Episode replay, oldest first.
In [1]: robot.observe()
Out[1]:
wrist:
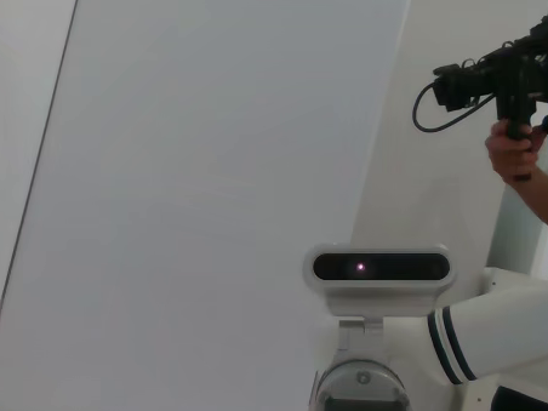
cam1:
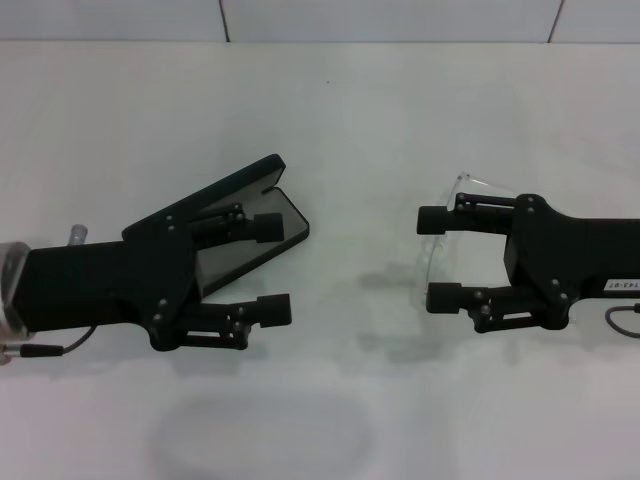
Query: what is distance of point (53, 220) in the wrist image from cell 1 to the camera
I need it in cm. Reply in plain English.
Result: 89.8 centimeters or so.
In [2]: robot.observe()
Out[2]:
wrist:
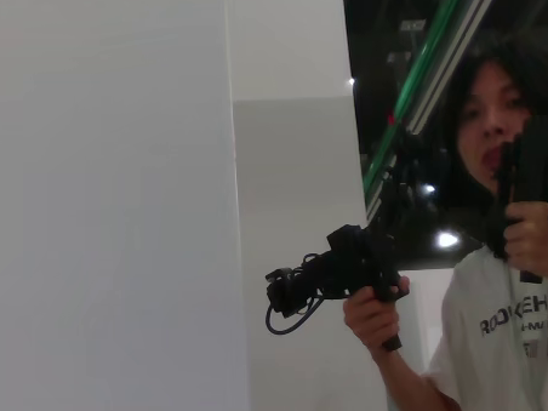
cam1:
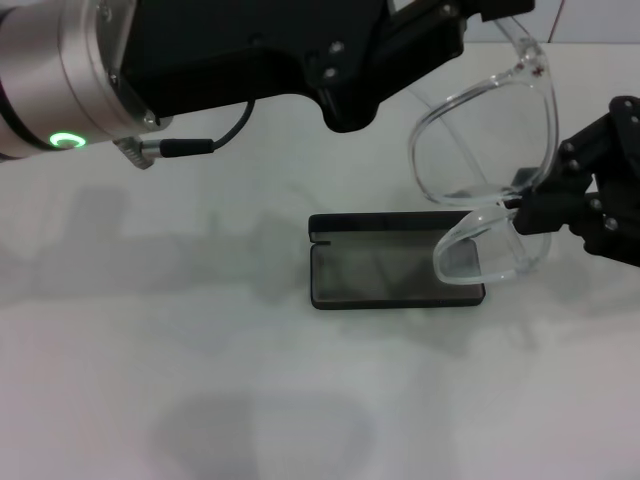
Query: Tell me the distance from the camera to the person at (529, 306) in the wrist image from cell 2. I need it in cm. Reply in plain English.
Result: 105.2 centimeters or so.
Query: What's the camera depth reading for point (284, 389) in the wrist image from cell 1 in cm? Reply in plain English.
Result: Estimated at 87.0 centimeters.
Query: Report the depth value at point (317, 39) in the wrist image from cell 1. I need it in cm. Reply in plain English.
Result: Maybe 90.1 centimeters.
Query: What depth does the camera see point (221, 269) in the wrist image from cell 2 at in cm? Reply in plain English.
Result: It's about 82.2 centimeters away.
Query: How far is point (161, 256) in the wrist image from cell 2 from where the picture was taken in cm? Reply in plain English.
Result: Approximately 81.8 centimeters.
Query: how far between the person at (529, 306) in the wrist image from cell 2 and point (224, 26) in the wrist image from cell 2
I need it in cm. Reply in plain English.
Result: Somewhere around 56.9 centimeters.
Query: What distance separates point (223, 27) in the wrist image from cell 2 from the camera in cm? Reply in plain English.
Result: Depth: 93.1 centimeters.
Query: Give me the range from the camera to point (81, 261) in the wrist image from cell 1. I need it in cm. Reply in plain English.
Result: Depth: 89.4 centimeters.
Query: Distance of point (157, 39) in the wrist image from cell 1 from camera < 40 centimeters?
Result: No.
